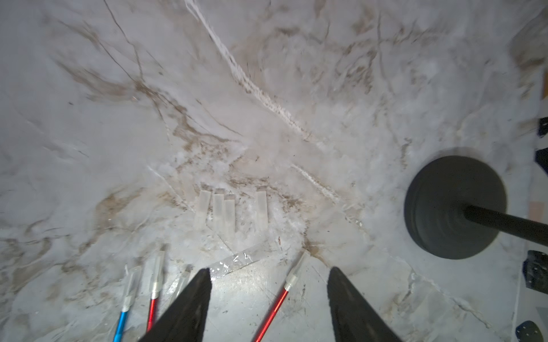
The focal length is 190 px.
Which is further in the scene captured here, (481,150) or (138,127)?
(481,150)

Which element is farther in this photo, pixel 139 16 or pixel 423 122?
pixel 423 122

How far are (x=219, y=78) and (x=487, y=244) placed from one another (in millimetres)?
355

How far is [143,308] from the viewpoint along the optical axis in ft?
0.74

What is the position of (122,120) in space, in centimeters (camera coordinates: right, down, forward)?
(-15.9, -4.9, 20.6)

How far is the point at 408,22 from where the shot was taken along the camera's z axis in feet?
0.69

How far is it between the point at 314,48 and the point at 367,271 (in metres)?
0.25

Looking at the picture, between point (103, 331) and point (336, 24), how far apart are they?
16.53 inches

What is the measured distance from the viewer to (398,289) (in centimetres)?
24.0

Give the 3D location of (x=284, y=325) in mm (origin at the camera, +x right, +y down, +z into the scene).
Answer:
(18, 178, 236)

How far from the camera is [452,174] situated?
216 mm

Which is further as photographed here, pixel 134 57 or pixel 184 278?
pixel 184 278

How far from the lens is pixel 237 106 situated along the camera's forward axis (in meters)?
0.21

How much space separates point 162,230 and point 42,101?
0.17 metres

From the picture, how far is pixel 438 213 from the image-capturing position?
0.22 m

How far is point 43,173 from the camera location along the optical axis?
0.21 m

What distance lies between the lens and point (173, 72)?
204mm

